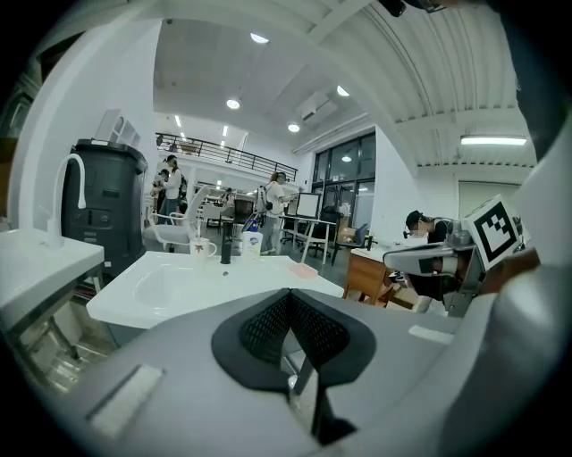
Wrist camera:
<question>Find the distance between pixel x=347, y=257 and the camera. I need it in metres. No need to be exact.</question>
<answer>roughly 2.9 m</answer>
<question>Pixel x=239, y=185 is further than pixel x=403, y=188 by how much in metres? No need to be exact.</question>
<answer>roughly 2.5 m</answer>
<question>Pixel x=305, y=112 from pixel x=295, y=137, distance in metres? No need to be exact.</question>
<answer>roughly 2.2 m</answer>
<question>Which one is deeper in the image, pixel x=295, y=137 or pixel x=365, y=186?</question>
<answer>pixel x=295, y=137</answer>
